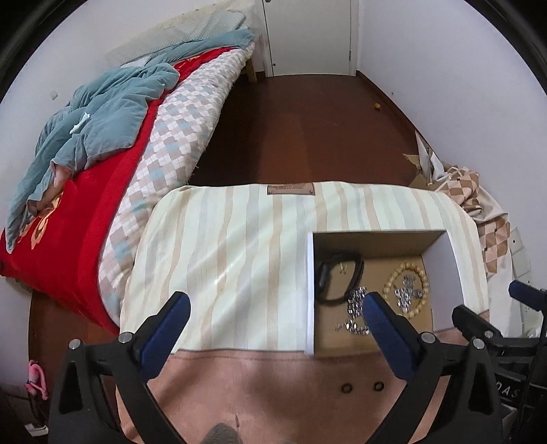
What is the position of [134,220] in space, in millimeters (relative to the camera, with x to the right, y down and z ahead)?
(-249, -20, 312)

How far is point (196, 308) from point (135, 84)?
2.381 feet

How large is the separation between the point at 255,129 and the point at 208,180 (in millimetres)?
469

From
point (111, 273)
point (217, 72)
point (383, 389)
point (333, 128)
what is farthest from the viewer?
point (333, 128)

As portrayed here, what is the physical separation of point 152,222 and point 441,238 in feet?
1.42

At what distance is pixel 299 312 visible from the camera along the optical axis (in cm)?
23.6

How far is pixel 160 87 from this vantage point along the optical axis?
50.1 centimetres

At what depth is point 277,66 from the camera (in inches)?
62.88

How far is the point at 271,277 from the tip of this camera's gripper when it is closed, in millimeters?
123

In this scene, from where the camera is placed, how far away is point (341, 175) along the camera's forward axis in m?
0.93

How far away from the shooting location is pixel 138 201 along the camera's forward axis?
328mm

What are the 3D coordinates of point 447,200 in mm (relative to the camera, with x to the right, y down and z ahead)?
(313, -56, 281)

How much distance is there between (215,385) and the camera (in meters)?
0.20

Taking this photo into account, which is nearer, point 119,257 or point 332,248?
point 332,248

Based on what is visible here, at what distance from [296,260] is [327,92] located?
1699 millimetres

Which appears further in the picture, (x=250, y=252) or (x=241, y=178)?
(x=241, y=178)

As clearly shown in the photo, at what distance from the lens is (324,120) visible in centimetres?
117.8

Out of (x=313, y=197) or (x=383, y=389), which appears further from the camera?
(x=313, y=197)

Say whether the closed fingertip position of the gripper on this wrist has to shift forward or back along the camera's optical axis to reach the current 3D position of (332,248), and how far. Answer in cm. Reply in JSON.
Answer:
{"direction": "forward", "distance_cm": 10.5}

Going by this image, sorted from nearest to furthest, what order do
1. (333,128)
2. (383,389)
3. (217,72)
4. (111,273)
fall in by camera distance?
1. (383,389)
2. (111,273)
3. (217,72)
4. (333,128)

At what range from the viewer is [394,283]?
23.6 cm

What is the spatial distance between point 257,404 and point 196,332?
0.376ft

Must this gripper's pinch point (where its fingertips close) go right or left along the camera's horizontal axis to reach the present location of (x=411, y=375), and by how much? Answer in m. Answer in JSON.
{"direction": "right", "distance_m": 0.051}

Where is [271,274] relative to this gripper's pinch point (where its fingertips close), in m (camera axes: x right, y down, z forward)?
(-0.004, 0.017, 0.122)

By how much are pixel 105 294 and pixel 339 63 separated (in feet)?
7.84

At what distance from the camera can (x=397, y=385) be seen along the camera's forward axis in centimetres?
17.1

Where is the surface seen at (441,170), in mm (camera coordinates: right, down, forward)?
(677, -249, 627)
